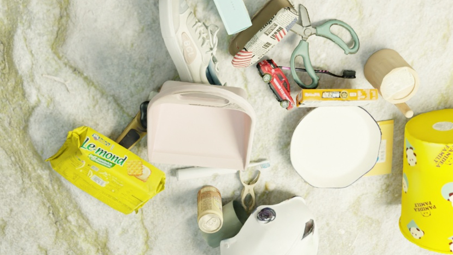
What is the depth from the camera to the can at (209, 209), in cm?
117.5
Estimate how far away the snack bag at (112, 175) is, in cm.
111.3
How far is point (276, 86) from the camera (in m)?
1.032
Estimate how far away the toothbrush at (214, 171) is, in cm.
117.3
